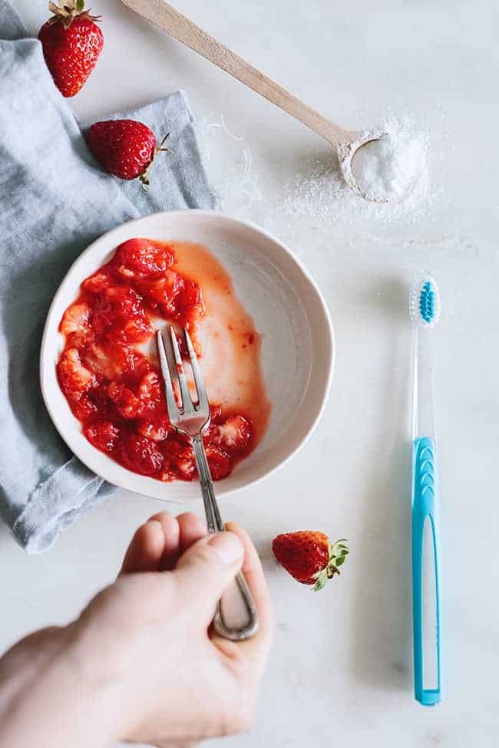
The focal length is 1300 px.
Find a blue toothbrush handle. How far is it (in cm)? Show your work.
Pixel: (419, 522)
Edges: (424, 436), (424, 703)
Size in the image = 703 - 436 = 267 px
True size ≈ 12.3 cm
Depth = focal length · true size / size in the image = 1300 · 12.3 / 267 = 59.9 cm
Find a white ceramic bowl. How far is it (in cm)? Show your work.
Pixel: (270, 314)
Edges: (42, 383), (328, 316)
Size in the image = √((328 - 42)² + (383 - 316)²) = 294 px
True size ≈ 13.2 cm
Depth = focal length · true size / size in the image = 1300 · 13.2 / 294 = 58.4 cm
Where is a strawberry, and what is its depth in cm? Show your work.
Pixel: (124, 148)
Edges: (88, 130), (153, 160)
Size in the image = √((153 - 88)² + (160 - 130)²) = 72 px
True size ≈ 3.1 cm
Depth = focal length · true size / size in the image = 1300 · 3.1 / 72 = 56.0 cm
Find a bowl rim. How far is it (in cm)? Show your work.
Pixel: (234, 224)
Edges: (47, 408), (322, 298)
Size in the image = √((322 - 47)² + (408 - 298)²) = 296 px
True size ≈ 13.0 cm
Depth = focal length · true size / size in the image = 1300 · 13.0 / 296 = 57.1 cm
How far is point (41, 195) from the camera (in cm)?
56.0
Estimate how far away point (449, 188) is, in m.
0.603
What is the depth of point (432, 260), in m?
0.603
